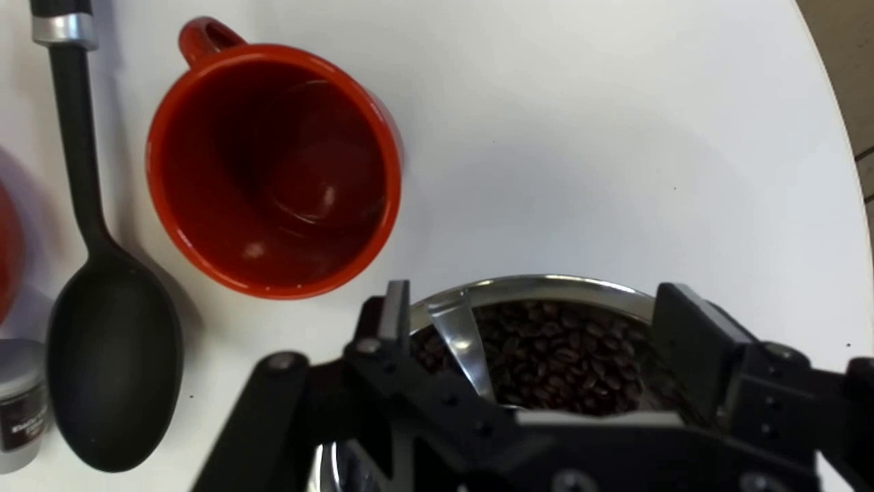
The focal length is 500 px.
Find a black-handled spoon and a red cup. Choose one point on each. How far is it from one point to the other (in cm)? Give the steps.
Black-handled spoon: pixel (113, 361), depth ≈ 26.4 cm
Red cup: pixel (272, 171), depth ≈ 25.6 cm
Difference in the image plane ≈ 13.1 cm
Depth difference = 26.4 - 25.6 = 0.8 cm
Straight-line distance = √(difference in the image plane² + depth difference²) = √(13.1² + 0.8²) = 13.1 cm
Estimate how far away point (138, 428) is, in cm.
26.3
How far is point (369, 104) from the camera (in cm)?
17.0
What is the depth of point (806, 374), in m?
0.12
